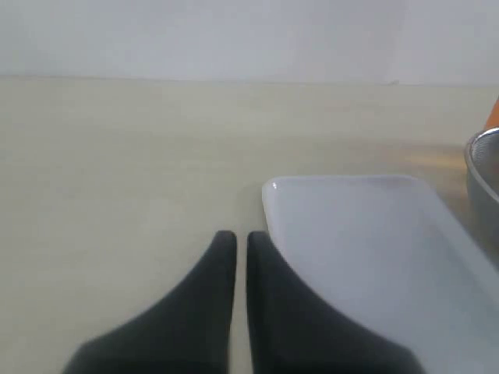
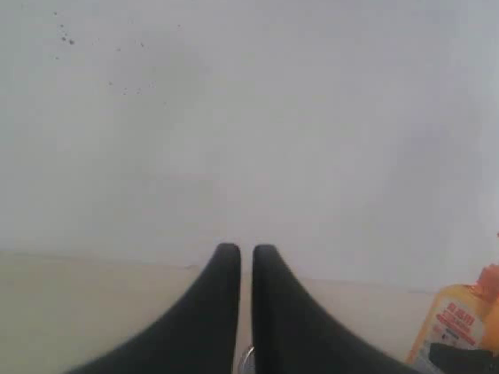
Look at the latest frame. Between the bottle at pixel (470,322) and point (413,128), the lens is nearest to the bottle at pixel (470,322).
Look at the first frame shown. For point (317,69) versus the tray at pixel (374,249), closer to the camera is the tray at pixel (374,249).
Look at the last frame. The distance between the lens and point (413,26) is 56.6 cm.
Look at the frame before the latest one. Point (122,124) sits 57.2 cm from the camera.
